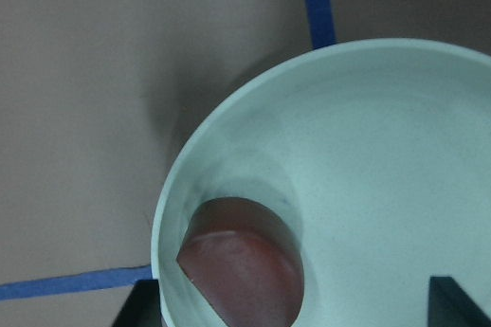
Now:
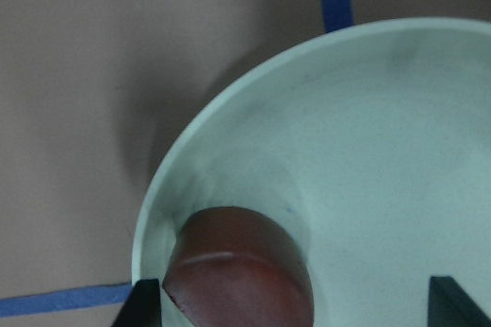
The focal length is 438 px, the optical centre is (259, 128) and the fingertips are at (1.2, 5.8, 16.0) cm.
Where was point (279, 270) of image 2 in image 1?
[274, 247]
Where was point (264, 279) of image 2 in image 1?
[262, 253]
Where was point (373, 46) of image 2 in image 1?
[351, 62]
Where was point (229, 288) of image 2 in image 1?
[232, 261]
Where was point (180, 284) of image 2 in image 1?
[191, 258]
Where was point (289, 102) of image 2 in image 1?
[283, 108]
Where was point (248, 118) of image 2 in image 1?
[249, 121]
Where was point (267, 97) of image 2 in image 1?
[265, 103]
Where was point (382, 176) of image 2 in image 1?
[364, 172]
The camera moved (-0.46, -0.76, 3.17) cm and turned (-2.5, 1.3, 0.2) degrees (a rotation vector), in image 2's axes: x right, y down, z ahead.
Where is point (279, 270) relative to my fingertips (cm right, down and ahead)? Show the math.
Match in image 1: (274, 247)
Lens distortion: small
Corrected for the turn = (274, 247) rotated by (2.5, -1.3, -0.2) degrees = (264, 227)
Shift in y = 227 - 270 = -43 px
Pixels from centre = 227 - 128 = 99 px
Depth = (focal length * move down - pixels from centre * move ahead) / shift = (438 * (-0.76) - 99 * 3.17) / (-43) = (-332.88 - 313.83) / (-43) = -646.71 / (-43) = 15.0 cm
Right of the camera = (x - centre x) * depth / focal length = (279 - 259) * 15.0 / 438 = 0.7 cm
Down from the camera = (y - centre y) * depth / focal length = (270 - 128) * 15.0 / 438 = 4.9 cm
Offset = (right, down, depth) - fingertips = (0.7, 4.9, 15.0) - (1.2, 5.8, 16.0) = (-0.5, -0.9, -1.0) cm
Between the fingers? maybe
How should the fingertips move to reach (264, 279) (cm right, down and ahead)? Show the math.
Match in image 1: (262, 253)
Lens distortion: small
Corrected for the turn = (262, 253) rotated by (2.5, -1.3, -0.2) degrees = (252, 233)
Shift in y = 233 - 279 = -46 px
Pixels from centre = 233 - 128 = 105 px
Depth = (focal length * move down - pixels from centre * move ahead) / shift = (438 * (-0.76) - 105 * 3.17) / (-46) = (-332.88 - 332.85) / (-46) = -665.73 / (-46) = 14.5 cm
Right of the camera = (x - centre x) * depth / focal length = (264 - 259) * 14.5 / 438 = 0.2 cm
Down from the camera = (y - centre y) * depth / focal length = (279 - 128) * 14.5 / 438 = 5.0 cm
Offset = (right, down, depth) - fingertips = (0.2, 5.0, 14.5) - (1.2, 5.8, 16.0) = (-1.0, -0.8, -1.5) cm
Between the fingers? maybe
